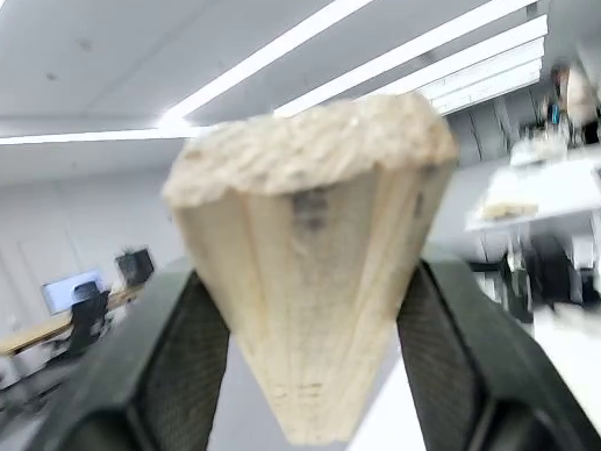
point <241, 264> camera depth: 6.4 centimeters
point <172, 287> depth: 6.7 centimeters
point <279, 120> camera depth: 6.3 centimeters
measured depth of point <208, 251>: 6.2 centimeters
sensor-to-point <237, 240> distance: 6.0 centimeters
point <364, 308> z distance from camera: 7.5 centimeters
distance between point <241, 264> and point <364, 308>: 2.9 centimeters
